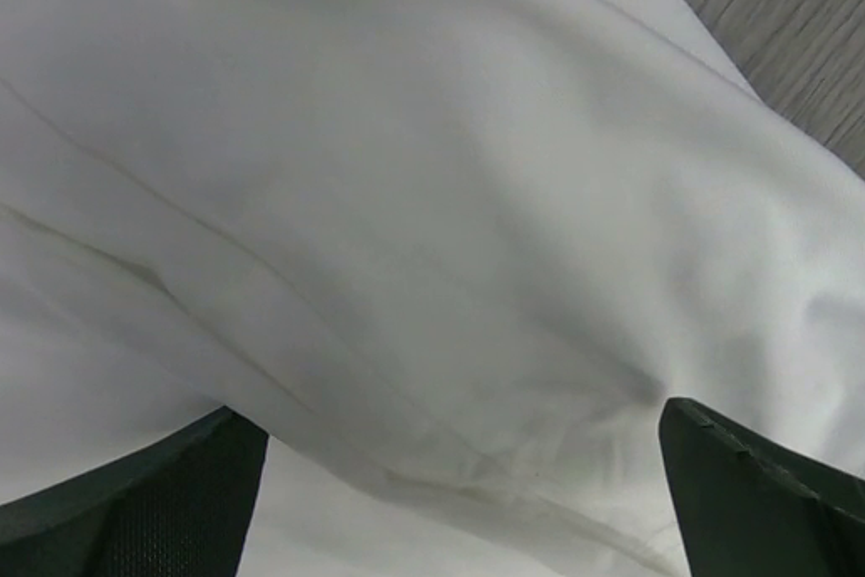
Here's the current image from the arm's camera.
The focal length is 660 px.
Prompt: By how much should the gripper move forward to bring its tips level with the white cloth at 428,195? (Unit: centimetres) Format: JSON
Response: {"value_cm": 1.7}

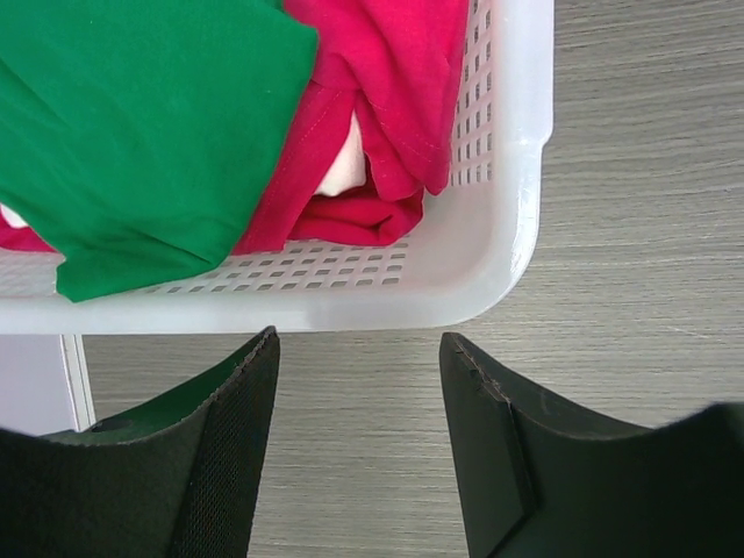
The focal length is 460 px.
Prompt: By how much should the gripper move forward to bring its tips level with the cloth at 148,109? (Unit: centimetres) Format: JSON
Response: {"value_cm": 7.6}

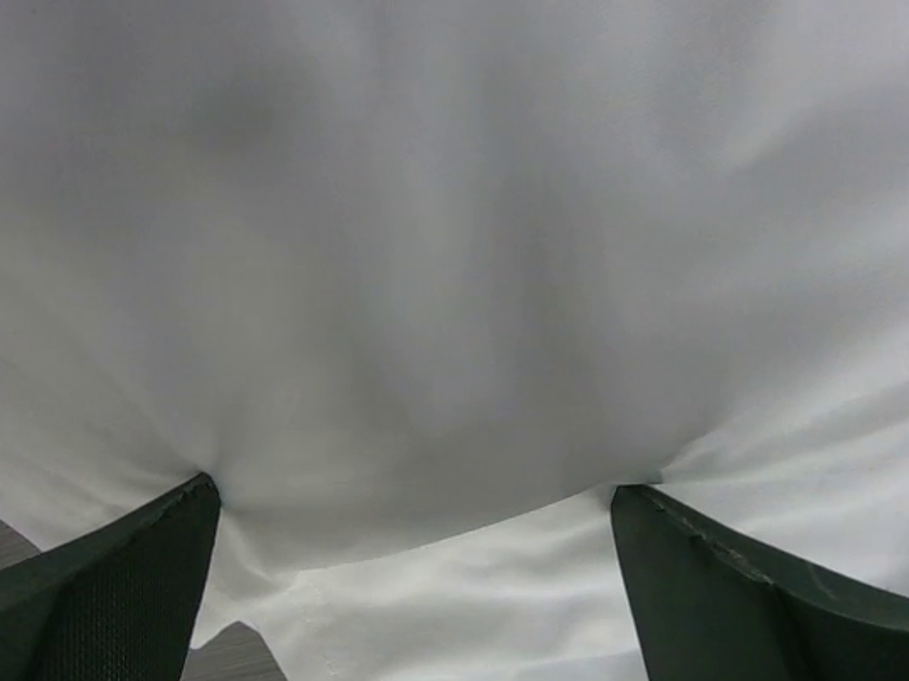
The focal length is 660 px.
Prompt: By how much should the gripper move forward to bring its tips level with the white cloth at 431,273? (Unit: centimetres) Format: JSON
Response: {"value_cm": 0.6}

